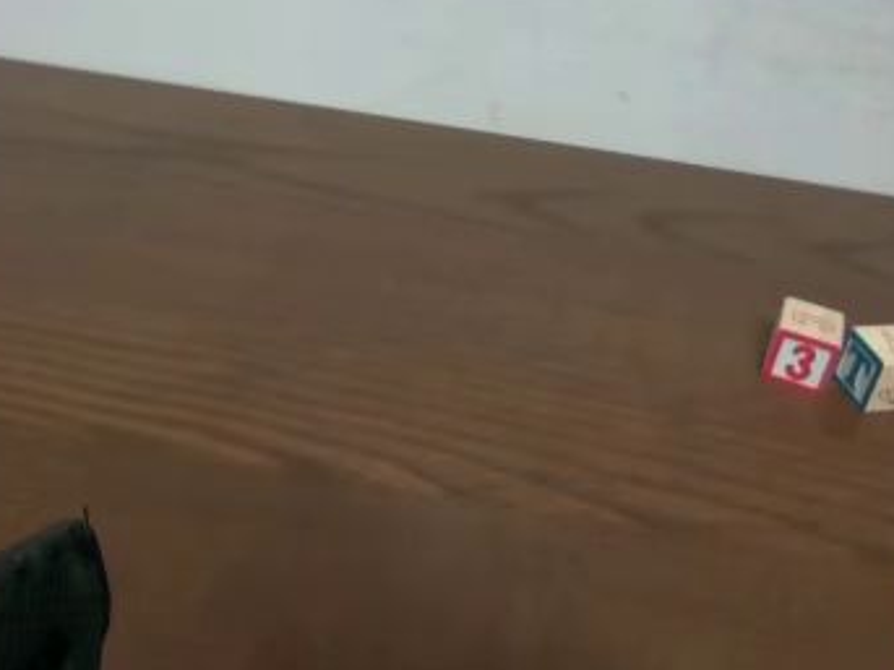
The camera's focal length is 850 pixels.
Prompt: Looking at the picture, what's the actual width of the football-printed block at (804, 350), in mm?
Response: approx. 29 mm

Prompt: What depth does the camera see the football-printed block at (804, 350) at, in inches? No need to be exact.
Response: approx. 15 in

